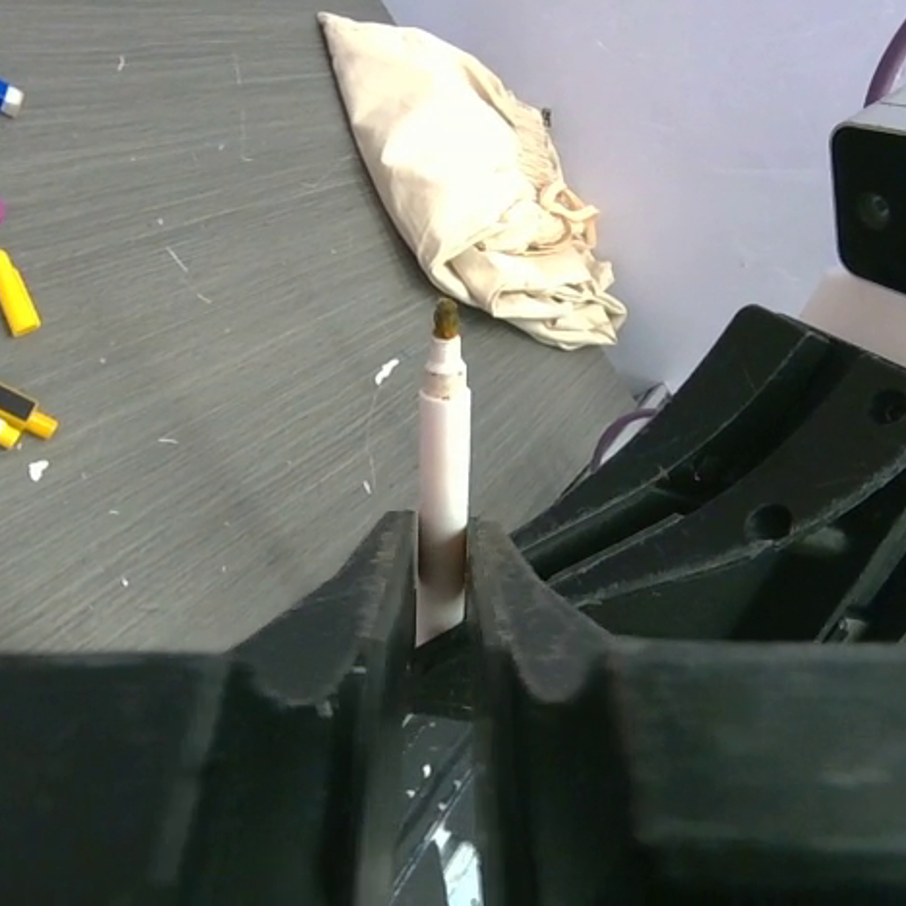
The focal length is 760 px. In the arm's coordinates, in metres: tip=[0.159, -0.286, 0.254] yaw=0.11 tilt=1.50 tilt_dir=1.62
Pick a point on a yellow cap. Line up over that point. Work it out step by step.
Yellow cap: at (18, 310)
Going straight down, the gripper lands at: (43, 737)
Gap right in the picture ≈ -0.067 m
Gap up in the picture ≈ 0.174 m
Picture right, in the arm's axes = (cos(yaw), sin(yaw)) = (cos(0.11), sin(0.11)) = (0.994, 0.110)
Picture up, in the arm's axes = (-sin(yaw), cos(yaw)) = (-0.110, 0.994)
Move = gap right × picture right + gap up × picture up = -0.067 × (0.994, 0.110) + 0.174 × (-0.110, 0.994) = (-0.086, 0.166) m
Target = tip + move = (0.159, -0.286) + (-0.086, 0.166) = (0.073, -0.120) m
Length of the move = √((-0.086)² + 0.166²) = 0.187 m
Lined up to begin with (within 0.02 m)? 0.187 ≥ 0.02, so no
